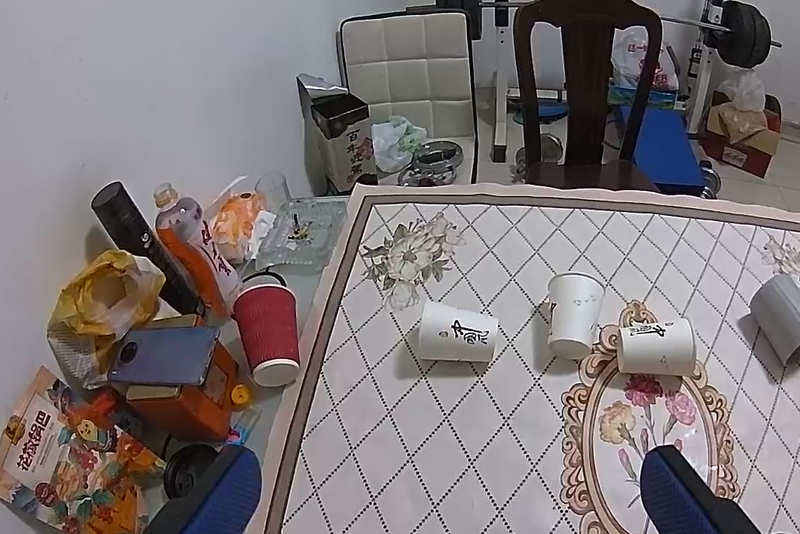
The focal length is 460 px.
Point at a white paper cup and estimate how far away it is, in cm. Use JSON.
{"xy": [450, 333], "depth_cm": 52.9}
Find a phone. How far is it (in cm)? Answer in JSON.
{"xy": [157, 357], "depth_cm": 45.6}
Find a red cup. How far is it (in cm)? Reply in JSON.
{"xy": [266, 316], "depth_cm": 55.3}
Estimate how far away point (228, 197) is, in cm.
72.8
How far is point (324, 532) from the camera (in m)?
0.453
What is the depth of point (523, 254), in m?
0.675
